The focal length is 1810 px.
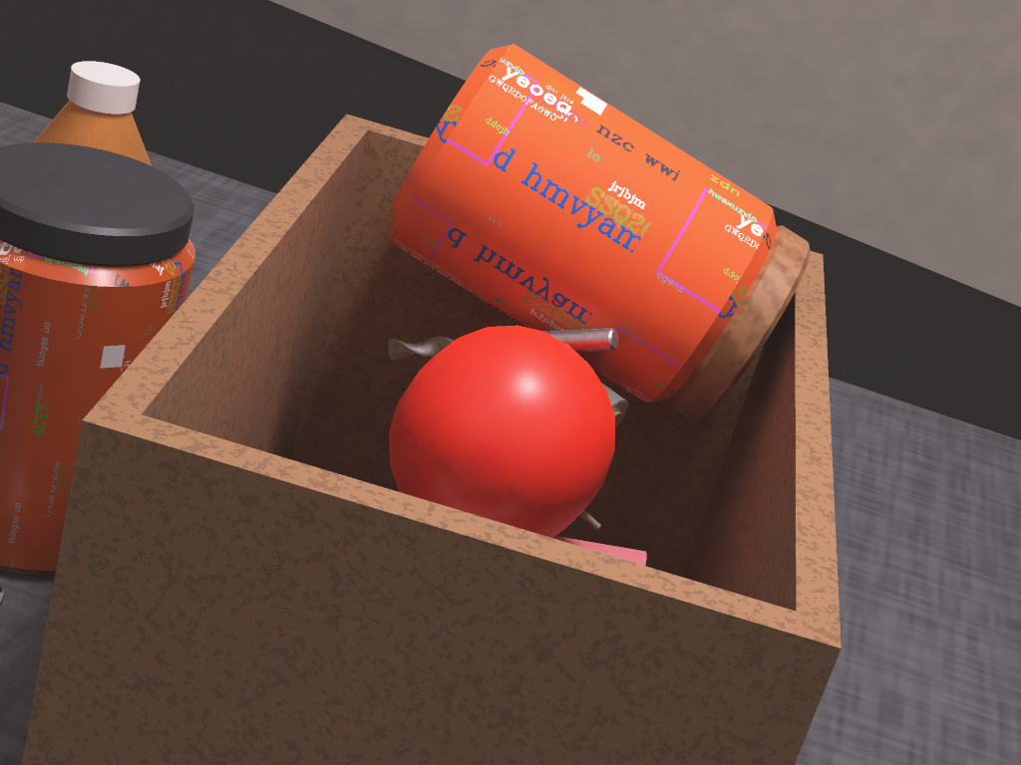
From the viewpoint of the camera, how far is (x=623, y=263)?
25.00 inches

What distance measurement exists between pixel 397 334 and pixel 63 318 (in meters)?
0.161

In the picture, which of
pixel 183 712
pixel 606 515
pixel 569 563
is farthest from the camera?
pixel 606 515

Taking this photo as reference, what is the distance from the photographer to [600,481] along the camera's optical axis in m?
0.616

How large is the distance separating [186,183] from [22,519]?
447mm

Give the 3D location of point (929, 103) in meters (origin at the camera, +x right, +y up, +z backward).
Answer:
(0.760, 0.507, -3.288)

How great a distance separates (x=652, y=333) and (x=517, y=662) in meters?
0.200

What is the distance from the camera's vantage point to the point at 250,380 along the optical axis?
24.48 inches

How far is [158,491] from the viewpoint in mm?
465

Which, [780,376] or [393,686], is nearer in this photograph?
[393,686]

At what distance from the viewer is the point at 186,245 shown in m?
0.676

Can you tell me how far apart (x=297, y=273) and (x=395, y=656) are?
216 mm

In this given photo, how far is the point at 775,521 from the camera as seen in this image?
1.810ft

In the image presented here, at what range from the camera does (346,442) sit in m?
0.778

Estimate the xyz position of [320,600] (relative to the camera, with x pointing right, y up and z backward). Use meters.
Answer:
(-0.049, -0.057, -0.471)

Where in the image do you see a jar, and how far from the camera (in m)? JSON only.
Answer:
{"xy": [597, 232], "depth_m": 0.634}

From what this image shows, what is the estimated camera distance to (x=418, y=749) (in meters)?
0.485

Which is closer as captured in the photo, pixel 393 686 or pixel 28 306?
pixel 393 686
